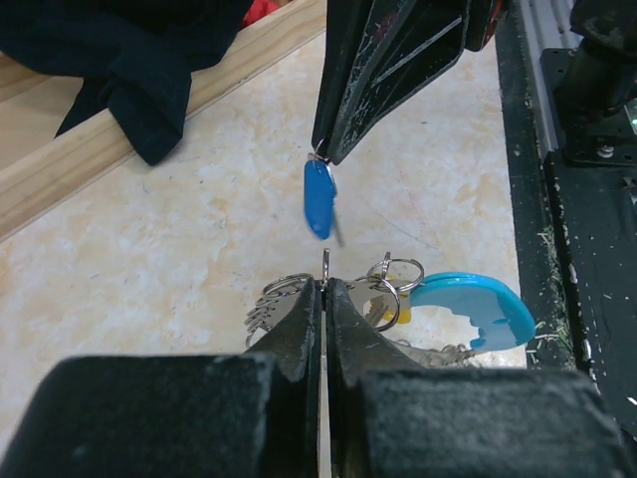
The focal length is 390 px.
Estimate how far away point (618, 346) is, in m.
0.279
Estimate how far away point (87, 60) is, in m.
0.389
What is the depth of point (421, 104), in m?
0.449
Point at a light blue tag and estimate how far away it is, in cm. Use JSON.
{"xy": [468, 309], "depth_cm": 16.1}
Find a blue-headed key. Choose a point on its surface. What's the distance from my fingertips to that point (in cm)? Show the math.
Where the fingertips would meet: pixel (326, 289), depth ≈ 14.9 cm
Blue-headed key: pixel (318, 199), depth ≈ 18.2 cm
Forward = object depth − fingertip depth = 18.2 − 14.9 = 3.3 cm
Right of the fingertips ≈ -0.3 cm
Down from the fingertips ≈ -3.8 cm
Total distance = √(forward² + right² + down²) = √(3.3² + (-0.3)² + (-3.8)²) = 5.0 cm
